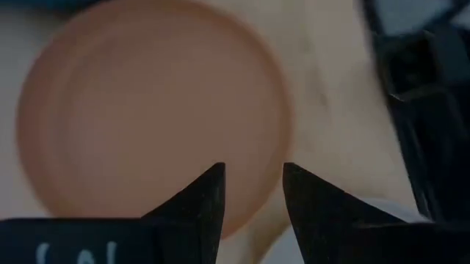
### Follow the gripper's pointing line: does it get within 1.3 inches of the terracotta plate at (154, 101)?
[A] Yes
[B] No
[B] No

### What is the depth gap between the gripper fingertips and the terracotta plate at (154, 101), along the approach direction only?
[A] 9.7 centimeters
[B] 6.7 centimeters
[B] 6.7 centimeters

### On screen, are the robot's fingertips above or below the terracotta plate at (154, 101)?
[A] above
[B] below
[B] below

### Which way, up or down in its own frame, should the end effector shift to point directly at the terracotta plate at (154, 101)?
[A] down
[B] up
[B] up

